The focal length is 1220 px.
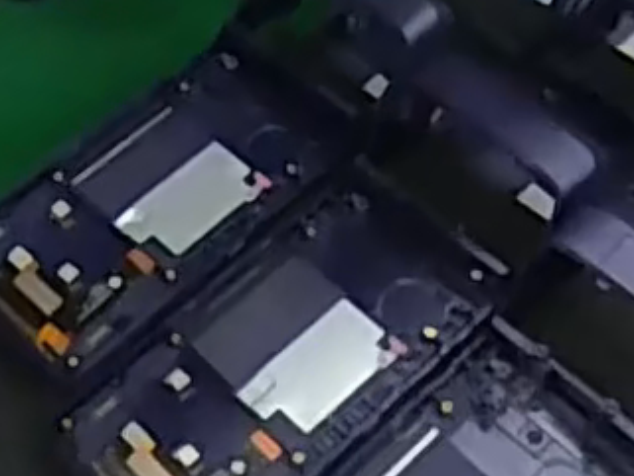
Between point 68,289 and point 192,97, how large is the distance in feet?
0.34

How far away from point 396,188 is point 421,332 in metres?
0.06

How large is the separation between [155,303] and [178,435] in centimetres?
5.2

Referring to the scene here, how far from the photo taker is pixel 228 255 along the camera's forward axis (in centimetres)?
47.5

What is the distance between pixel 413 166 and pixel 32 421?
18.1cm

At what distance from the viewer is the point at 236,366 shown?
0.45 meters

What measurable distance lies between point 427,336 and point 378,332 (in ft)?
0.06

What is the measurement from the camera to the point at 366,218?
1.600 feet

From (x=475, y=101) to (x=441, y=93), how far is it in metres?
0.01

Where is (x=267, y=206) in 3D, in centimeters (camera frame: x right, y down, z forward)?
(-2.0, -1.3, 48.9)

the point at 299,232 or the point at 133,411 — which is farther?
the point at 299,232

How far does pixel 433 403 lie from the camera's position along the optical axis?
0.45 m

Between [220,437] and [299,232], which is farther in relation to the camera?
[299,232]

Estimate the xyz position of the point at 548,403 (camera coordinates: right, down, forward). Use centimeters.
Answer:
(8.1, 5.8, 44.8)

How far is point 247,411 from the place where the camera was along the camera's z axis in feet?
1.46

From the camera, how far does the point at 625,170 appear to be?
51.4 centimetres

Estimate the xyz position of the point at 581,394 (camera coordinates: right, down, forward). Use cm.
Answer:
(9.2, 5.4, 44.4)

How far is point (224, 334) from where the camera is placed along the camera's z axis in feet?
1.50

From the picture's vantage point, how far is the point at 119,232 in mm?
473

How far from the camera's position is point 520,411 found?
44.8 centimetres
